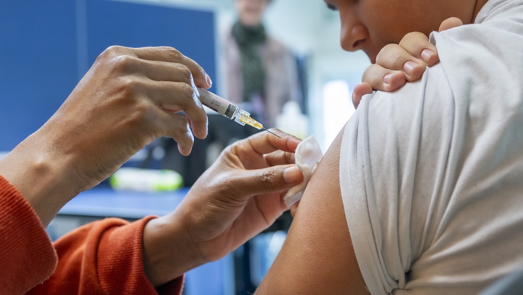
How far does the syringe @ (228, 109) lie from the point of view of this shot, in centimetres? -> 53.1 centimetres
Guess how far the spot at (123, 68) is from the lens. (Unit: centimetres) -> 46.0 centimetres
How far is the spot at (353, 184) from where the picture was taken, in centimetres? -> 41.0 centimetres
Give the depth of the spot at (344, 201) relative to the camera. (Unit: centimetres) -> 41.2 centimetres
Can you tell how far the spot at (499, 251) is from the camera, in centimetres? -> 38.7 centimetres
What's the length of the vector from the syringe @ (228, 109) to the spot at (123, 68), in centimetres? -> 10.8 centimetres
